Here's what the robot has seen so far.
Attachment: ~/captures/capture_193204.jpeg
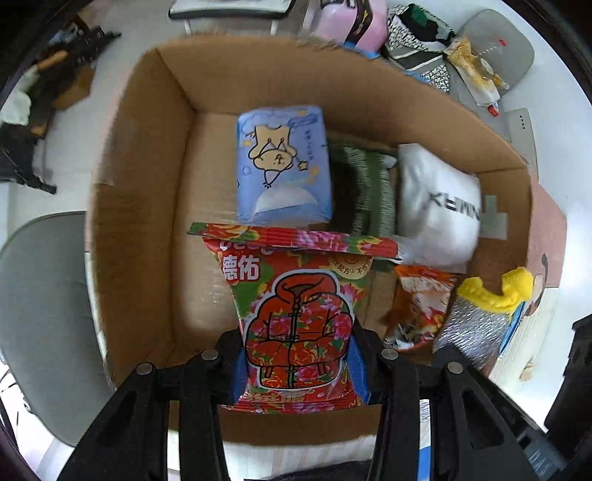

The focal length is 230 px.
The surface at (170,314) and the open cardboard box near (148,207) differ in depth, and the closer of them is the open cardboard box near (148,207).
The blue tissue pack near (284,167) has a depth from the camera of 16.2 centimetres.
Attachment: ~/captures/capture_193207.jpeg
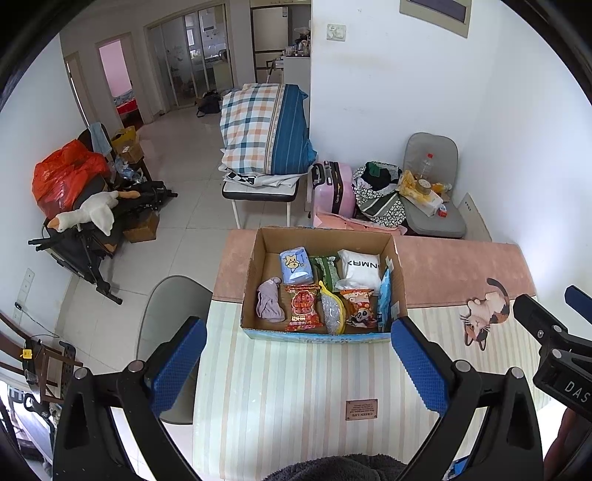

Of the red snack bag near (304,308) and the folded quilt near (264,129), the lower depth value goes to the red snack bag.
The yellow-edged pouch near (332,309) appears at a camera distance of 49.2 centimetres.
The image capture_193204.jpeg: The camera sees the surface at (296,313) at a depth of 8.9 centimetres.
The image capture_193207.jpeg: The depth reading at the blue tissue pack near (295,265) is 56.9 centimetres.
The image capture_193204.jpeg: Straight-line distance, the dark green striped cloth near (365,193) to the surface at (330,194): 3.0 centimetres.
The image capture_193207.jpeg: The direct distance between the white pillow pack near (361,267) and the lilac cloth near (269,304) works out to 23.4 centimetres.
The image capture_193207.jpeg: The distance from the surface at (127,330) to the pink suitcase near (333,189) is 160.5 centimetres.
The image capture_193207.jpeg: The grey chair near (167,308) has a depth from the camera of 45.1 centimetres.
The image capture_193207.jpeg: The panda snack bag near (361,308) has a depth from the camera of 48.8 centimetres.
